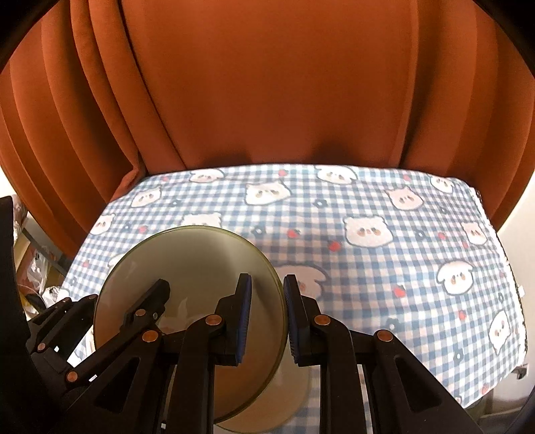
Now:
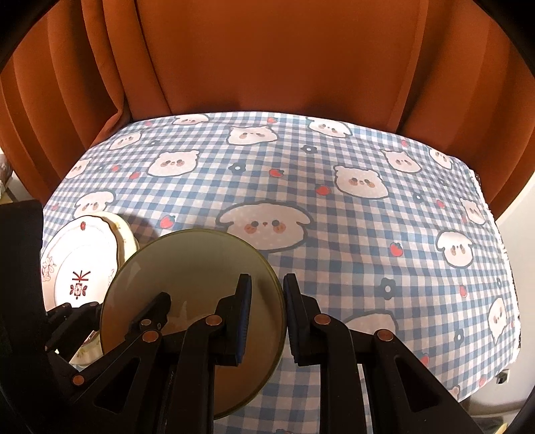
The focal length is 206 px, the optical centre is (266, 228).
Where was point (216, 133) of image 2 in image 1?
[234, 191]
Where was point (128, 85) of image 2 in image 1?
[141, 143]
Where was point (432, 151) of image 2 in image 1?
[433, 179]
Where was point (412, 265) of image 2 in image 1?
[413, 303]
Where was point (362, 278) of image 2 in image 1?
[370, 321]
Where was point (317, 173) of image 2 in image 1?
[328, 228]
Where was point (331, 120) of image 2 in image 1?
[337, 165]
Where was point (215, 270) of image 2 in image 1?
moved
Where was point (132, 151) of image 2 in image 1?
[156, 211]
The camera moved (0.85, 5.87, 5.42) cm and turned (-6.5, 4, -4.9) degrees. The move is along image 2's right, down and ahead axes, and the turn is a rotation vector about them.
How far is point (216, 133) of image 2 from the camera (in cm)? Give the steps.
Same point in image 1: (234, 191)
Lens distortion: too large to triangulate
Depth by eye ≈ 39.7 cm
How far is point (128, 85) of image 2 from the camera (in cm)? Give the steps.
Same point in image 1: (141, 143)
Lens distortion: too large to triangulate
Depth by eye ≈ 34.1 cm
